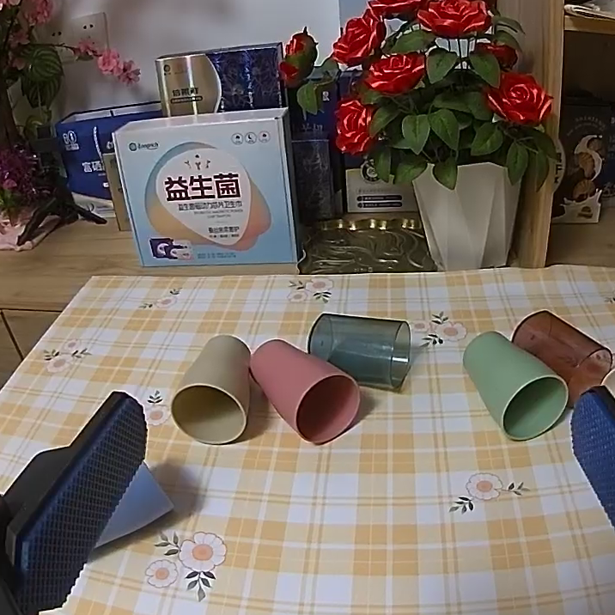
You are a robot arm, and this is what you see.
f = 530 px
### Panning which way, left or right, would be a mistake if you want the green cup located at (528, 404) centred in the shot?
Left.

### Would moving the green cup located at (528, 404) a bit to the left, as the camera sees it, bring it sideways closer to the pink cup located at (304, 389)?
Yes.

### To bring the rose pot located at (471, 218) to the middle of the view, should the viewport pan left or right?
Right.

